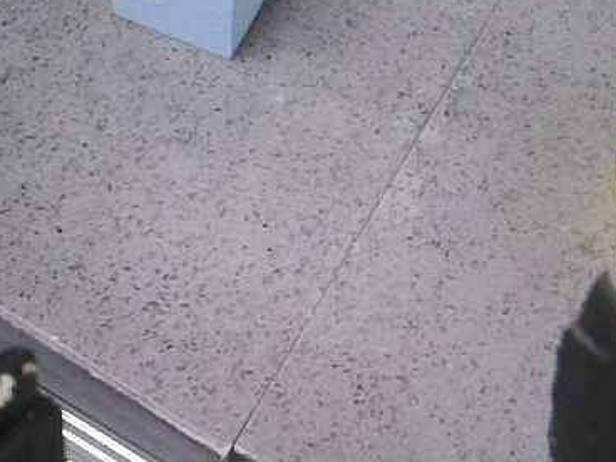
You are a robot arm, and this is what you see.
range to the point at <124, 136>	35 cm.
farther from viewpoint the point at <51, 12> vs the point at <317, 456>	The point at <51, 12>.
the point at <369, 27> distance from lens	39 cm.
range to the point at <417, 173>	36 cm.
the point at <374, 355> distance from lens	32 cm.
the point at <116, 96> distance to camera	35 cm.
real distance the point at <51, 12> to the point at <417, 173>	18 cm.
